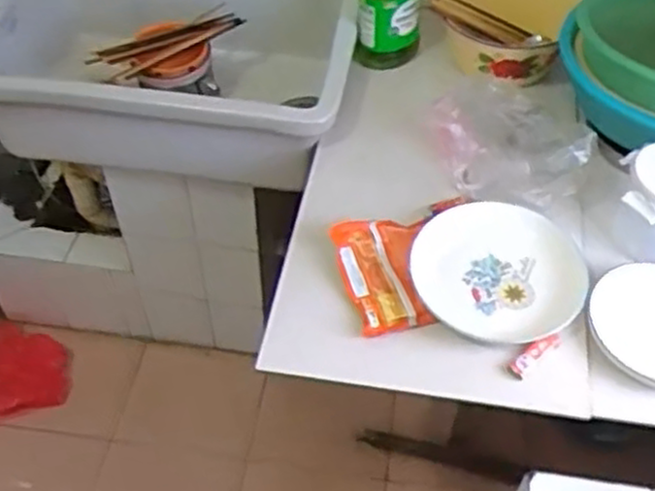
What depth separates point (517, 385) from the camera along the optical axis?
88.5cm

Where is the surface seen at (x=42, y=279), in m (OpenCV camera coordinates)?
(-0.589, 0.071, 1.588)

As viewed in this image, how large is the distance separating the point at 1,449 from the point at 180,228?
0.605 m

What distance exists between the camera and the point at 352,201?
43.09 inches

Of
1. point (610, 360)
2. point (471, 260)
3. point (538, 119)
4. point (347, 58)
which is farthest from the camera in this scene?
point (347, 58)

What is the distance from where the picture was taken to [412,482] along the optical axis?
151.6 cm

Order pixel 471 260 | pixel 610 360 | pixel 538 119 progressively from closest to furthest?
pixel 610 360
pixel 471 260
pixel 538 119

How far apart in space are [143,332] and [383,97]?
0.793 meters

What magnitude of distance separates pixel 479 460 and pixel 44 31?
121.5cm

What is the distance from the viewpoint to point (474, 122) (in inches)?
40.47

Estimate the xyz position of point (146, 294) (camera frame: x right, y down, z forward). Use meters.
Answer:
(-0.373, 0.100, 1.576)

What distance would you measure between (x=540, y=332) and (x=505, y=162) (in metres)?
0.249

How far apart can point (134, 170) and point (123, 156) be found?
0.134ft

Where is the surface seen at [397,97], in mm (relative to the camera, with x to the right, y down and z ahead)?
(111, -234, 1189)

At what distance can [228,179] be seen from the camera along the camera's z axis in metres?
1.255

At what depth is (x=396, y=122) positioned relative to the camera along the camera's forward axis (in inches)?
43.96

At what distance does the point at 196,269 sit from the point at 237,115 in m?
0.468

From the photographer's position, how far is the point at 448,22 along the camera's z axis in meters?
1.185

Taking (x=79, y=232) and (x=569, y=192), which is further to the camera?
(x=79, y=232)

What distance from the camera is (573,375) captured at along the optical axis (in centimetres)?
89.2

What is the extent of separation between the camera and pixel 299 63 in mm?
1382

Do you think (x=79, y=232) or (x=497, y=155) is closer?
(x=497, y=155)

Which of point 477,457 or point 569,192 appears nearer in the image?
point 569,192
